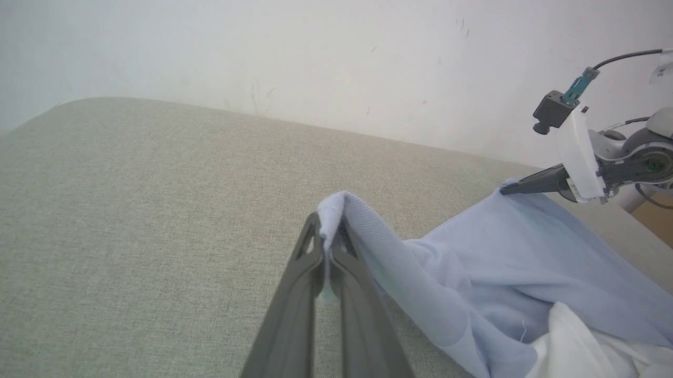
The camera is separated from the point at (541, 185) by 29.3 centimeters.
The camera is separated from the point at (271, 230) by 24.2 centimeters.
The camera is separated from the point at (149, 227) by 22.3 centimeters.
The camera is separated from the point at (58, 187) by 24.2 centimeters.
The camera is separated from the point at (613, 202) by 43.6 centimeters.
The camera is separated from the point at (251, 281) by 20.5 centimeters.
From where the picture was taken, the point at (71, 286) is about 17.9 centimeters away.
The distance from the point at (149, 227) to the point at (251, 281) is 10.5 centimeters.
